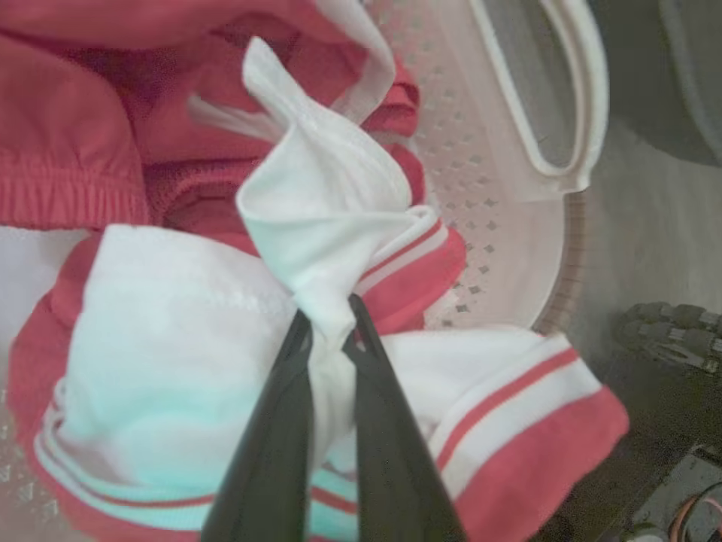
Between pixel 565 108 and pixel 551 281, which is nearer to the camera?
pixel 565 108

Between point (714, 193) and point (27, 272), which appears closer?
point (27, 272)

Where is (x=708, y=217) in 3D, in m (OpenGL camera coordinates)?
(0.458, 0.071, -0.488)

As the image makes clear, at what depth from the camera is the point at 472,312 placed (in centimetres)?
21.6

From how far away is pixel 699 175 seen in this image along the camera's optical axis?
1.542ft

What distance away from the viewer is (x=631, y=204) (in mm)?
426

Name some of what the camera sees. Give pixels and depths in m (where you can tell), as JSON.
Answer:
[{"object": "basket", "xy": [503, 225], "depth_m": 0.213}, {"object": "jersey", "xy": [323, 218]}, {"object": "striped hem", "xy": [525, 421]}]

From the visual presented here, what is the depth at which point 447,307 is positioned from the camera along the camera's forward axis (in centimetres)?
23.0

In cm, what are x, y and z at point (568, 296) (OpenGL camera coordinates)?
(10.1, -1.3, -18.5)

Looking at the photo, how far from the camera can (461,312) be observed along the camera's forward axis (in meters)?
0.222

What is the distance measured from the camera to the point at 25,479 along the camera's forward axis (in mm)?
145

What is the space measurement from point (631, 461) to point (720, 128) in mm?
262

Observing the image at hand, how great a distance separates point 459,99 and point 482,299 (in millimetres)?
110

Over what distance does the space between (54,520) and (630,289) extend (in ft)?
1.790

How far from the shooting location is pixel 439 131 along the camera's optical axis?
21.5 cm

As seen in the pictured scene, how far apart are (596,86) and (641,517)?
30.4 centimetres

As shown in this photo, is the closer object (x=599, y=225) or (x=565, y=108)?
(x=565, y=108)

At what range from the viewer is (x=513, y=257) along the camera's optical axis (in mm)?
209
